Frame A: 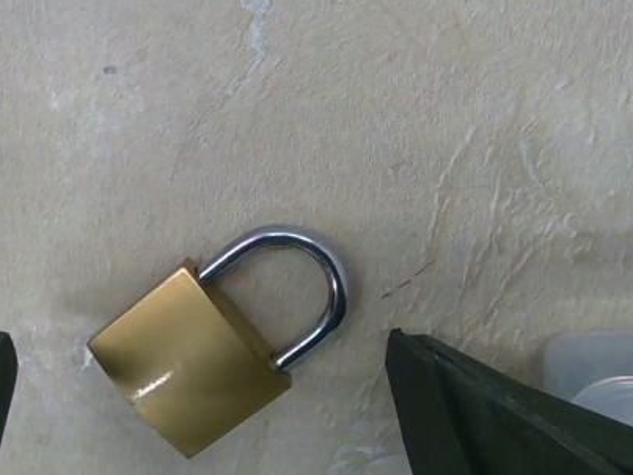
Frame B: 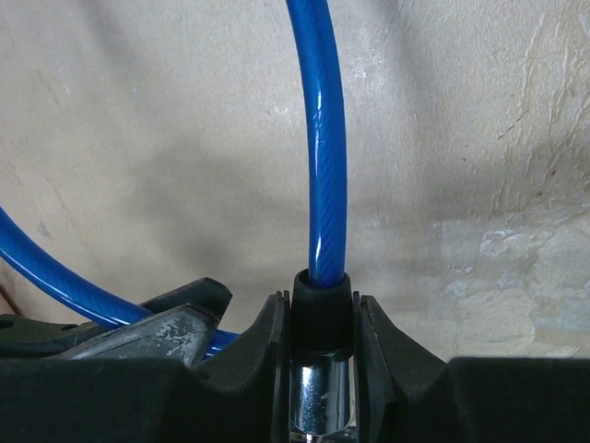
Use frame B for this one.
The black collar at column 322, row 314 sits 4.9 inches from the camera.
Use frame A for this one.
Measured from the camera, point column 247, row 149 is 5.9 inches away.
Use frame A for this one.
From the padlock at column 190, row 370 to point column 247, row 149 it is 2.0 inches.
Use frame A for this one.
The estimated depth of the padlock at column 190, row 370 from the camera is 6.0 inches.
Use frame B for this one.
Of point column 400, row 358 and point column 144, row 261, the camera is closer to point column 400, row 358.
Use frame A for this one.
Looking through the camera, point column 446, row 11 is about 5.6 inches away.
